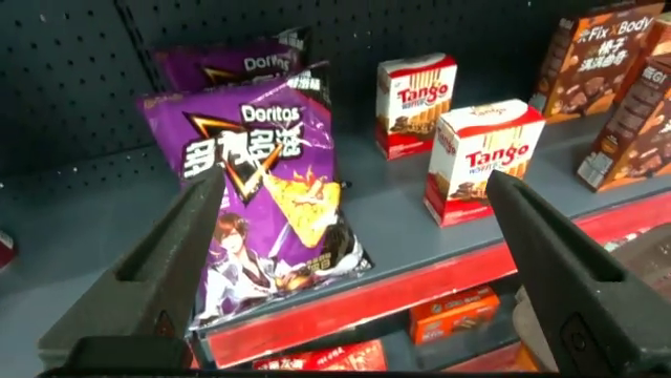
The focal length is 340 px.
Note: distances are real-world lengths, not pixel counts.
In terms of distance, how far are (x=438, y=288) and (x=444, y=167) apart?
146 millimetres

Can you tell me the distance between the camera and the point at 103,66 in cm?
43.3

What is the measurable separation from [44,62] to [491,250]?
587 millimetres

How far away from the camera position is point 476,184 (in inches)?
15.72

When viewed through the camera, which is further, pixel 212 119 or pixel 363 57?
pixel 363 57

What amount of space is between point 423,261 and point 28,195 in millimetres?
582

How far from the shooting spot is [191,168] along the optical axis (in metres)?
0.33

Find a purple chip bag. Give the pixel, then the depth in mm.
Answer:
(262, 200), 336 mm

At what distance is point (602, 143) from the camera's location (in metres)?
0.44

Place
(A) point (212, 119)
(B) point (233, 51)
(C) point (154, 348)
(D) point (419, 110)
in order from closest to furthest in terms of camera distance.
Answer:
1. (C) point (154, 348)
2. (A) point (212, 119)
3. (B) point (233, 51)
4. (D) point (419, 110)

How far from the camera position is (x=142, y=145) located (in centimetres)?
51.5

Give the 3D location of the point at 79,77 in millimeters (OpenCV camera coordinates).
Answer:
(-321, -137, 434)

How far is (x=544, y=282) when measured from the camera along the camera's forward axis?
3.53 inches

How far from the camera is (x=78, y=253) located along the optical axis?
0.46 metres

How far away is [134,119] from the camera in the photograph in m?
0.49

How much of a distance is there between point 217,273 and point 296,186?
11.4 cm

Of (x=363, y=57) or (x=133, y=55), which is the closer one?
(x=133, y=55)

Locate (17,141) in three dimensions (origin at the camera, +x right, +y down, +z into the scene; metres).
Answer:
(-0.427, -0.060, 0.464)
